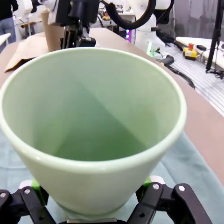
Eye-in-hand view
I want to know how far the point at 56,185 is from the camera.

6.3 cm

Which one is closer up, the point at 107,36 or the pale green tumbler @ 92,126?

the pale green tumbler @ 92,126

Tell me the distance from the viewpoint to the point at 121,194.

7.3 cm

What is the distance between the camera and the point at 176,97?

7.8 cm

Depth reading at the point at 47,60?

9.1 cm

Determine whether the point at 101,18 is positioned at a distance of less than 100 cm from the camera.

no

